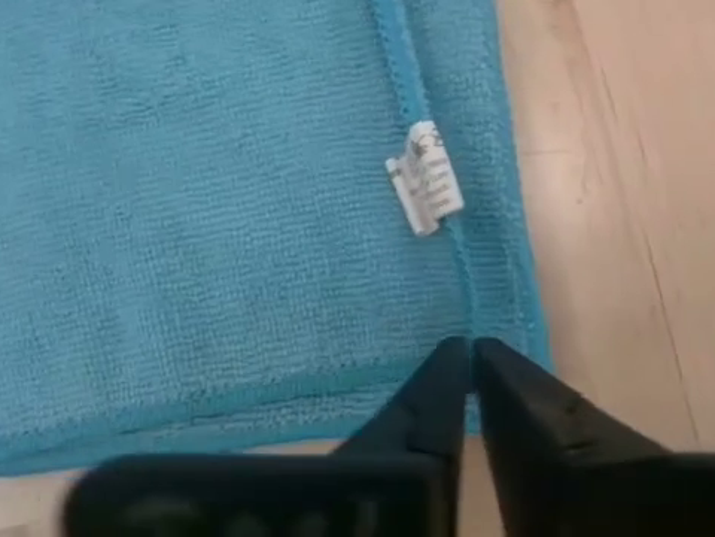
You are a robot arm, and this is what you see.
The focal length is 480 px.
true length of the white tag at <423, 178>: 0.021 meters
camera range to the blue cloth at <201, 296>: 0.119 meters
